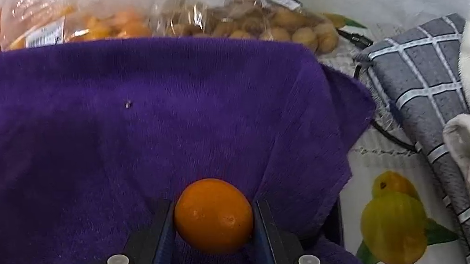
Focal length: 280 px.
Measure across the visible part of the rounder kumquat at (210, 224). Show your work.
Actual size ≈ 2.9 cm
Endpoints: (198, 249), (230, 184)
Size in pixels = √((230 − 198)² + (249 − 184)²) = 72 px
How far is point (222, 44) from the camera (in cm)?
18.7
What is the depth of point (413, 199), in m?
0.147
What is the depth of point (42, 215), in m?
0.146
